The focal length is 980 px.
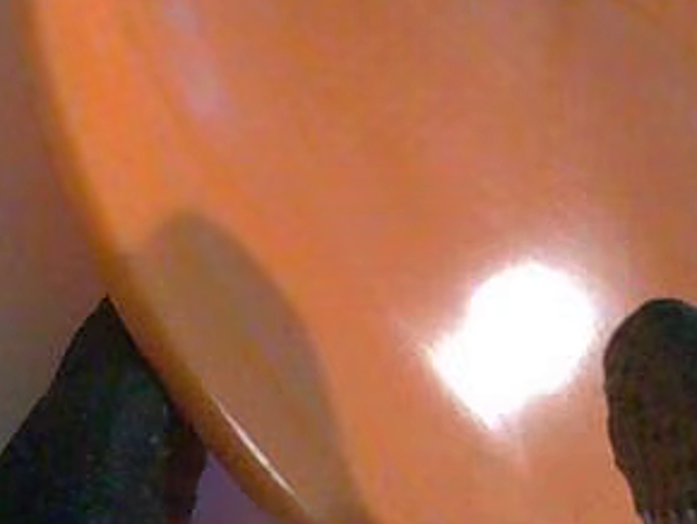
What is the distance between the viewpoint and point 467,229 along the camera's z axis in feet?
0.521

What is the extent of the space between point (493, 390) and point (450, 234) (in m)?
0.027

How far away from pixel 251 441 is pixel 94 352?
16 mm

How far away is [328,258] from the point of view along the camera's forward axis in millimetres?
131

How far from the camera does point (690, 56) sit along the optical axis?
24.2 centimetres

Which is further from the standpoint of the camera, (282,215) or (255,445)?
(282,215)

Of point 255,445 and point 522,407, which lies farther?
point 522,407

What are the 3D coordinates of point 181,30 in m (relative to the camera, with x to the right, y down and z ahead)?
(-0.022, -0.030, 0.127)

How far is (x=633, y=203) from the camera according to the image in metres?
0.198

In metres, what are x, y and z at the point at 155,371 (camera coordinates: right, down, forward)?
(-0.016, 0.009, 0.080)

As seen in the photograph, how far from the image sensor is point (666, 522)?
0.088m

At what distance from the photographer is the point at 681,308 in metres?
0.097

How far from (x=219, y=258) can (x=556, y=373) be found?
0.069m

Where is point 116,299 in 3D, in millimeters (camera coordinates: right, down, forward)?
(-20, 3, 84)

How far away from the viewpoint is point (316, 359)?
0.116m

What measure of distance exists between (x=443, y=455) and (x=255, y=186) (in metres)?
0.042

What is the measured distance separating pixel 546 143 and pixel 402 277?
0.199 ft

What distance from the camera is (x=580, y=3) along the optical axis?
22.3 centimetres

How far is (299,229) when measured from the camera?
130 millimetres

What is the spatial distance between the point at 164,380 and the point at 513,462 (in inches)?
2.67
